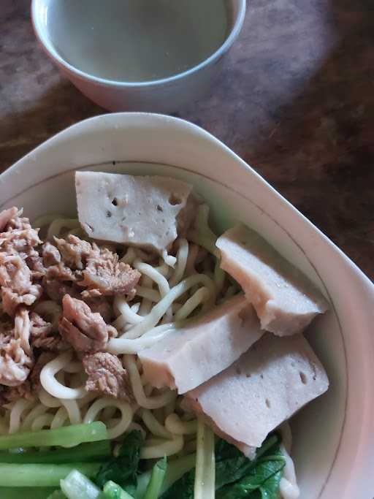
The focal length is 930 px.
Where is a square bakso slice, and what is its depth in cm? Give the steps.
Pixel: (261, 390)
Edges: (207, 421), (315, 356)
Span in the image = √((315 - 207)² + (421 - 356)²) = 126 px
Physical span ≈ 4.4 cm
Distance = focal length × physical span / span in the image = 930 × 4.4 / 126 = 32.5 cm
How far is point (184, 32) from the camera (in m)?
0.38
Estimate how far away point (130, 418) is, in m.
0.33
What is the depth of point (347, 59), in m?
0.41
